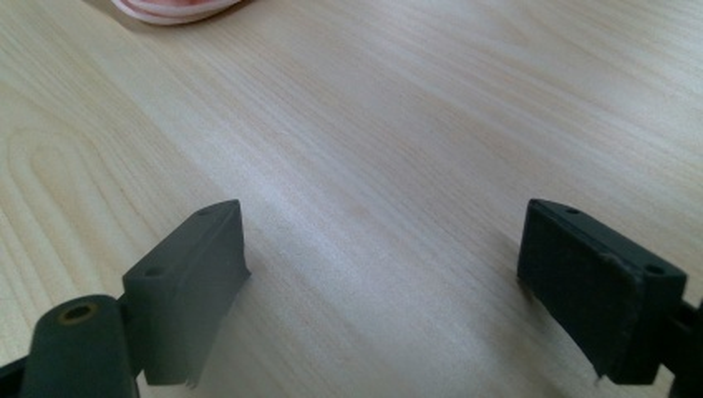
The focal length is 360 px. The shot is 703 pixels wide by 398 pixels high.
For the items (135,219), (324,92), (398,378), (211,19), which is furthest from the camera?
(211,19)

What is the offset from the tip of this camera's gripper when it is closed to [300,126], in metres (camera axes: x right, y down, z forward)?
(-0.027, -0.032, 0.016)

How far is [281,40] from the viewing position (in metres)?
0.151

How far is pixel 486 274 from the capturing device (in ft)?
0.335

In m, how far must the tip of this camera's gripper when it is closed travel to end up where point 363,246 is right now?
0.011

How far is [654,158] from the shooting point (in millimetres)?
121

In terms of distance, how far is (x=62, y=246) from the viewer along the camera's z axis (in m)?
0.106

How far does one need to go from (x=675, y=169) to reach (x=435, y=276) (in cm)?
9.1

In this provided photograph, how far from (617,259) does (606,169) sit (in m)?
0.071

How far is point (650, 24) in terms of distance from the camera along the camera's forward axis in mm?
155

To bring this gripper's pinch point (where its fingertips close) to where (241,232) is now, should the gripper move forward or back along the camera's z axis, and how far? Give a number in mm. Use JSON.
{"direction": "back", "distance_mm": 25}

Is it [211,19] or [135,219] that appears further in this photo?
[211,19]

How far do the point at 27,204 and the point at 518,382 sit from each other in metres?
0.152

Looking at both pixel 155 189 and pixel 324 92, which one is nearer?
pixel 155 189

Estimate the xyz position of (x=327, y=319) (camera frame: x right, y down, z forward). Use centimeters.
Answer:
(-0.6, 3.2, 9.6)

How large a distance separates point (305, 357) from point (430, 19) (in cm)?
14.4

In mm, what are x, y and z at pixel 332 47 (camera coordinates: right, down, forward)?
(-8, -63, 149)

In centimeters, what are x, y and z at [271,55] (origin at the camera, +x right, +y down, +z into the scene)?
(-3.3, -5.8, 14.7)

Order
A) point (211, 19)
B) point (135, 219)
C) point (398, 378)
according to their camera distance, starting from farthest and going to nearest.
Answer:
point (211, 19) → point (135, 219) → point (398, 378)

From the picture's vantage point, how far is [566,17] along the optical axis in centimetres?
15.8

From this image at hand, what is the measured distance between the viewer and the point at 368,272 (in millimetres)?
102

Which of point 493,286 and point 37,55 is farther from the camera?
point 37,55

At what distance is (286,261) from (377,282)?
2.7cm

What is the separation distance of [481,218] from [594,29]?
111 millimetres

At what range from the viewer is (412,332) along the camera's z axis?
0.094 metres

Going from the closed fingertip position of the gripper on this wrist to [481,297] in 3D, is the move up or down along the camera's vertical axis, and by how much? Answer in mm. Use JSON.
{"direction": "down", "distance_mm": 21}

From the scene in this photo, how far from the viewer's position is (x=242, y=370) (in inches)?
3.53
